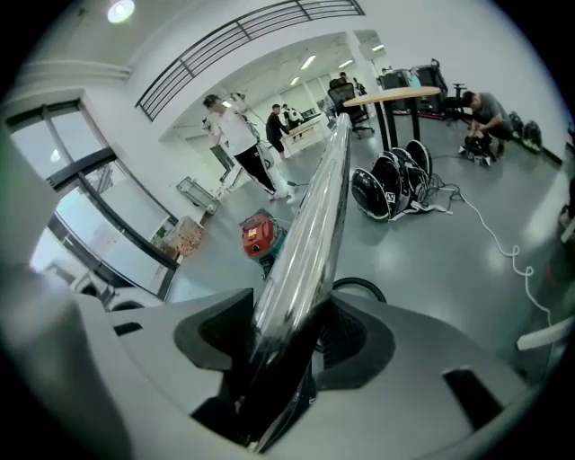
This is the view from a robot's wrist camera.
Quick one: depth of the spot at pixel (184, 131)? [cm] 347.3 cm
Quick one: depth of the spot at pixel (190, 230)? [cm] 241.7 cm
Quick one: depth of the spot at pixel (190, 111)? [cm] 236.6 cm
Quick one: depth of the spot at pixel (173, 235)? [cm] 208.6 cm
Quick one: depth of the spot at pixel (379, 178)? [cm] 82.4 cm
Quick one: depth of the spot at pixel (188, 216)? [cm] 249.7 cm
